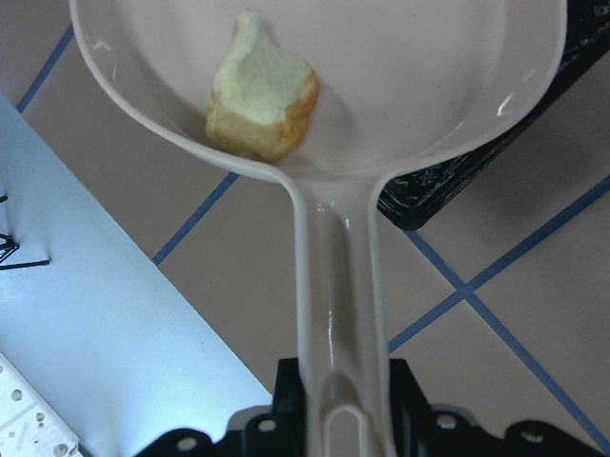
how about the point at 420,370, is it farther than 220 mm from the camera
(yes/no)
yes
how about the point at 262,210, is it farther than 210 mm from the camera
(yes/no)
yes
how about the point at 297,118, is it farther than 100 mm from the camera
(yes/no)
yes
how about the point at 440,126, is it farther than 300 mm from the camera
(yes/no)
no
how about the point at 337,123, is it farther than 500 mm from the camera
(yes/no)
no
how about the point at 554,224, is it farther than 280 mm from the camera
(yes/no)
yes
